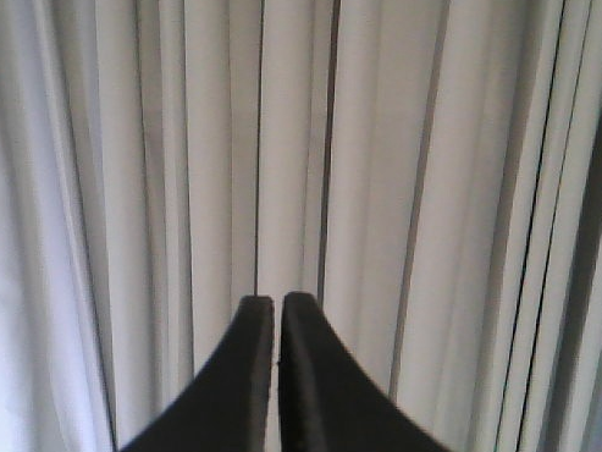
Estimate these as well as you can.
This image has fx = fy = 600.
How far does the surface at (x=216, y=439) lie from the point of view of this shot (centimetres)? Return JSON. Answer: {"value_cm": 7.1}
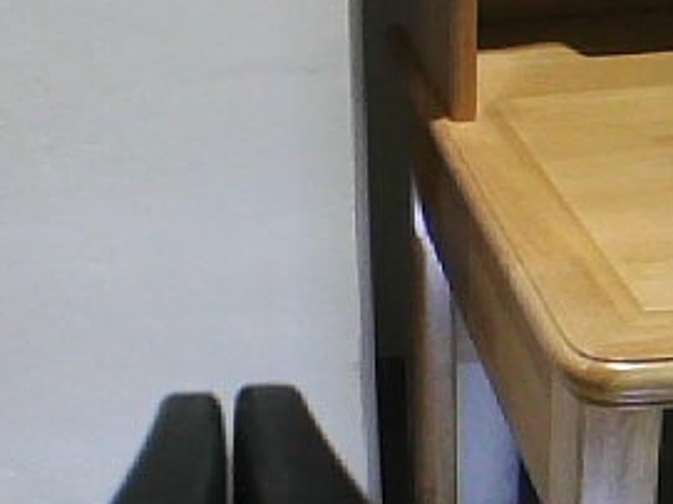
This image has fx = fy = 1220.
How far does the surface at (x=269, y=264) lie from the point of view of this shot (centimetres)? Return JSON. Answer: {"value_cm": 83.3}
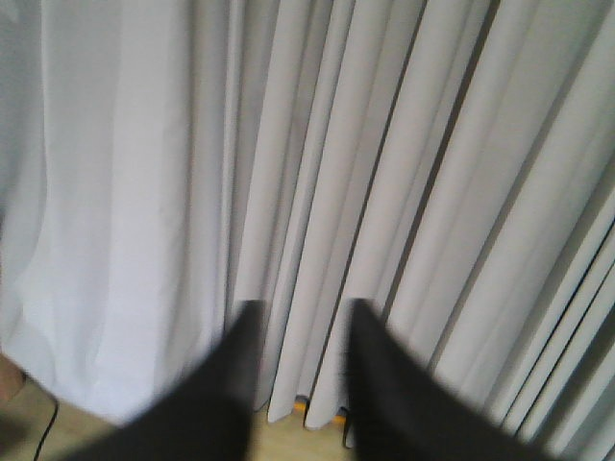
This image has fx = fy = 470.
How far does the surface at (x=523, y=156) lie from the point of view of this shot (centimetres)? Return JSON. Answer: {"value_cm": 85.9}
